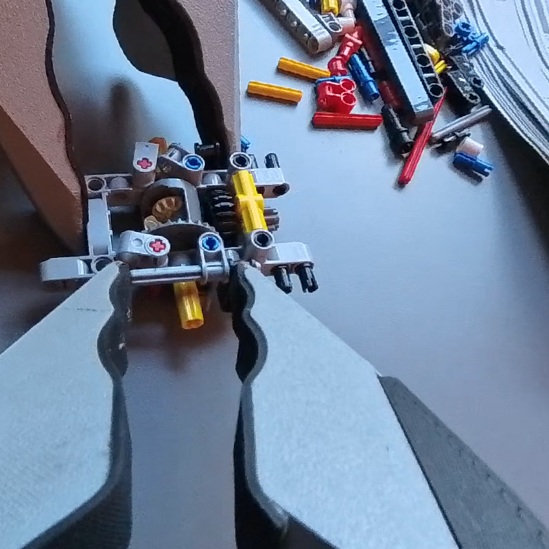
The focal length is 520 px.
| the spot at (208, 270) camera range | 153mm |
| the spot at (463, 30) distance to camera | 283mm |
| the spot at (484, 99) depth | 276mm |
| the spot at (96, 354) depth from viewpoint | 93mm |
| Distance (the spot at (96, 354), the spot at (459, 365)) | 146mm |
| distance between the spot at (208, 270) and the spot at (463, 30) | 203mm |
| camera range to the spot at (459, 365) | 201mm |
